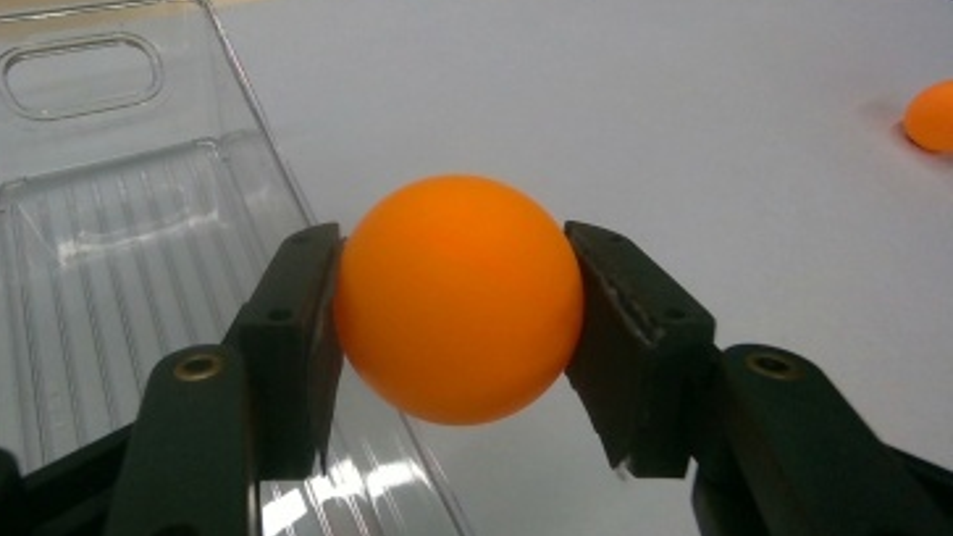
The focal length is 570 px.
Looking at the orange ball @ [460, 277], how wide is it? The breadth of the orange ball @ [460, 277] is about 3.4 cm.
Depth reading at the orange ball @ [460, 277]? Looking through the camera, the orange ball @ [460, 277] is about 7.2 cm away.
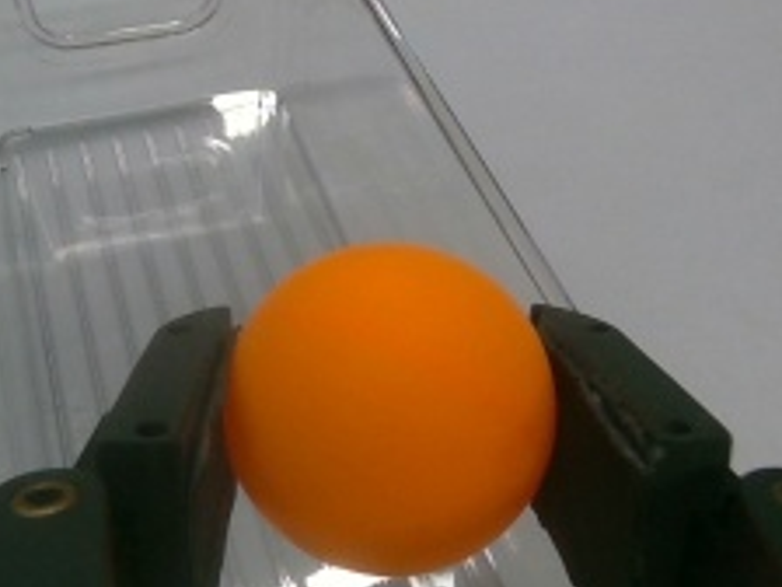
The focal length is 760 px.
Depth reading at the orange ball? Looking through the camera, the orange ball is about 7.2 cm away.
